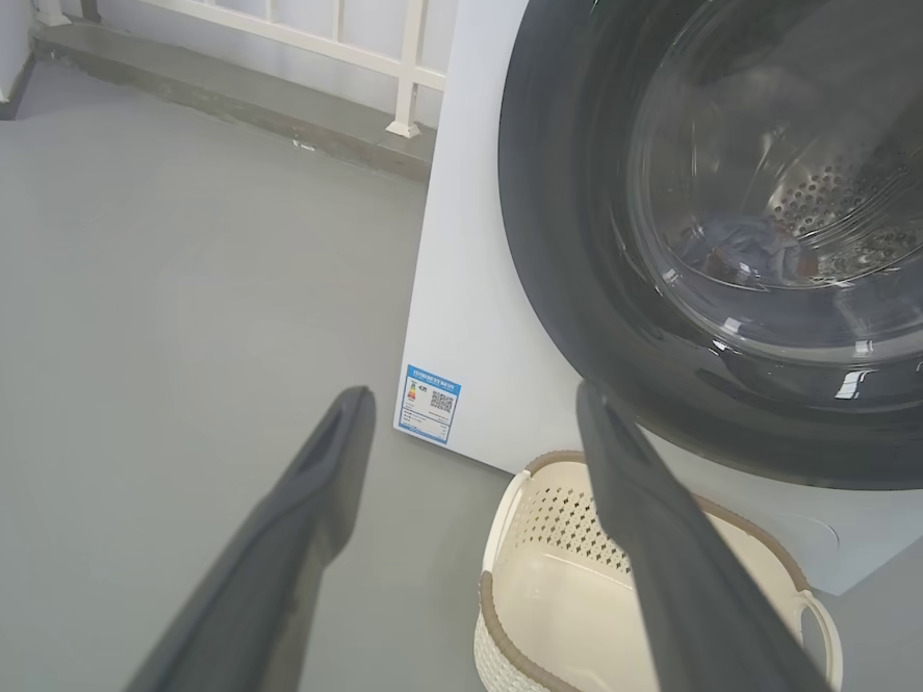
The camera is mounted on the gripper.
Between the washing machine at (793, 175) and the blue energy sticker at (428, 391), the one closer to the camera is the washing machine.
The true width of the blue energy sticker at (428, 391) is seven centimetres.
